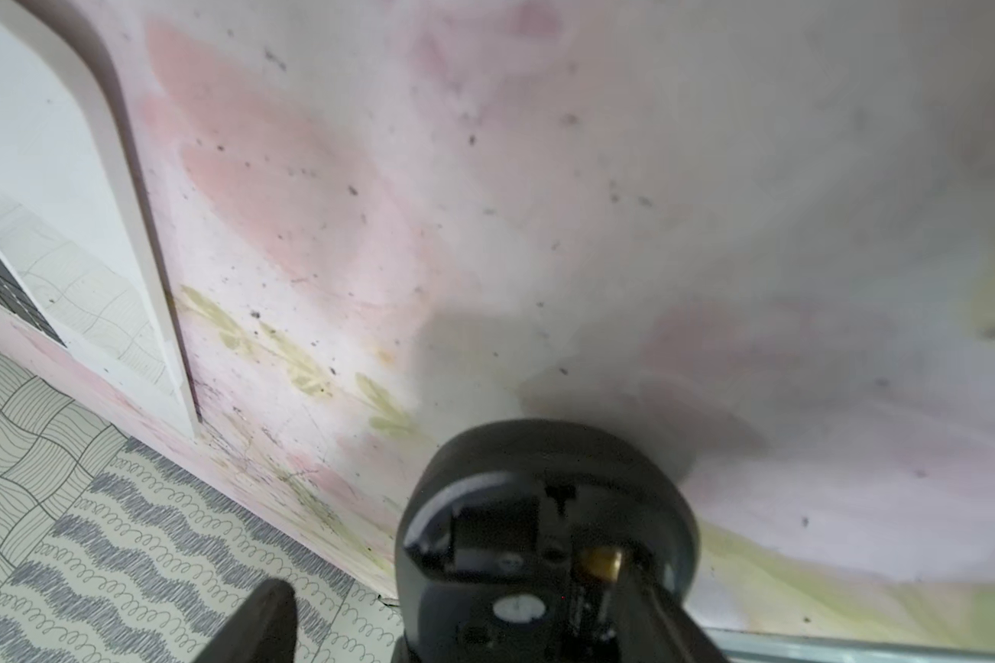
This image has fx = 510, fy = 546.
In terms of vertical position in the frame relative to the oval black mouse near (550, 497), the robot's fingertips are further down.
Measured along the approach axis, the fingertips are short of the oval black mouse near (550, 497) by 0.7 cm.
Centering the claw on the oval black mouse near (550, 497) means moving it 1.7 cm to the right and 1.7 cm up.
